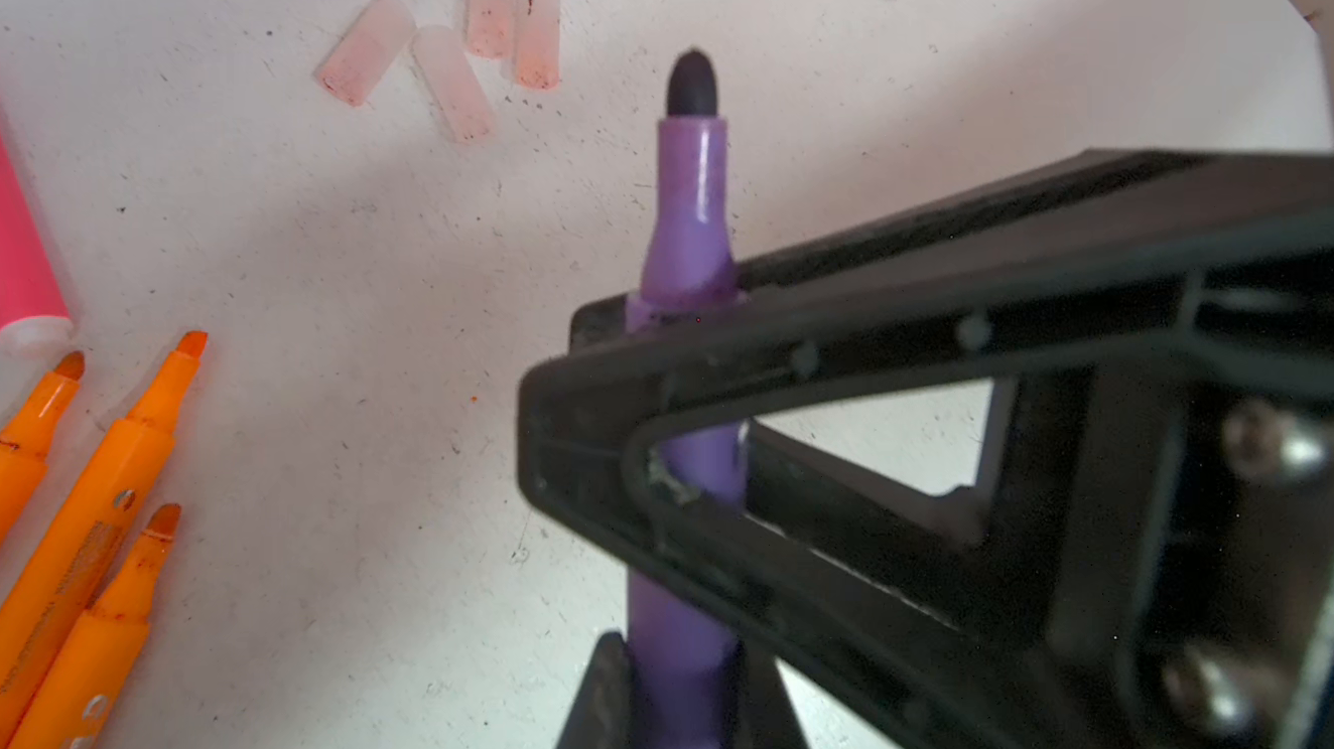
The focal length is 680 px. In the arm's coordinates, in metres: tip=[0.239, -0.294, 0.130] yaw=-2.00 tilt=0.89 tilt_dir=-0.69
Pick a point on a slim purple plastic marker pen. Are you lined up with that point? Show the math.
Slim purple plastic marker pen: pixel (684, 648)
Spot straight below the gripper: (669, 682)
Gap right in the image ≈ -0.002 m
Gap up in the image ≈ 0.005 m
Image right, in the arm's axes = (cos(yaw), sin(yaw)) = (cos(-2.00), sin(-2.00)) = (-0.416, -0.909)
Image up, in the arm's axes = (-sin(yaw), cos(yaw)) = (0.909, -0.416)
Move = gap right × image right + gap up × image up = -0.002 × (-0.416, -0.909) + 0.005 × (0.909, -0.416) = (0.005, 0.000) m
Target = tip + move = (0.239, -0.294) + (0.005, 0.000) = (0.244, -0.294) m
Distance to move = √(0.005² + 0.000²) = 0.005 m
Lined up (within 0.02 m)? 0.005 < 0.02, so yes
